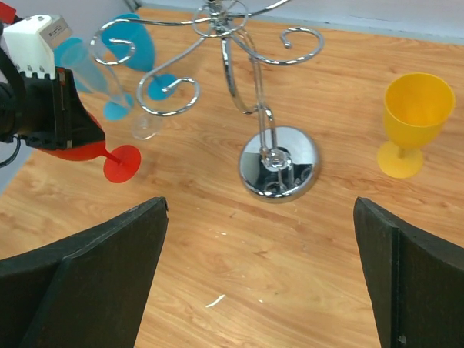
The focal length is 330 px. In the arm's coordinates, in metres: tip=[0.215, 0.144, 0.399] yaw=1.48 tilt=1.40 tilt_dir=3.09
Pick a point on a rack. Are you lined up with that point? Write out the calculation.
Rack: pixel (278, 158)
Spot straight below the gripper: (321, 307)
Error right in the picture ~ -0.055 m
Error up in the picture ~ 0.233 m
Picture right, in the arm's axes = (cos(yaw), sin(yaw)) = (cos(1.48), sin(1.48)) = (0.091, 0.996)
Picture up, in the arm's axes = (-sin(yaw), cos(yaw)) = (-0.996, 0.091)
Move = error right * picture right + error up * picture up = -0.055 * (0.091, 0.996) + 0.233 * (-0.996, 0.091) = (-0.237, -0.034) m
Goal = tip + move = (0.215, 0.144) + (-0.237, -0.034) = (-0.022, 0.110) m
Length of the move = sqrt((-0.237)**2 + (-0.034)**2) = 0.239 m
Lined up (within 0.02 m)? 0.239 >= 0.02, so no
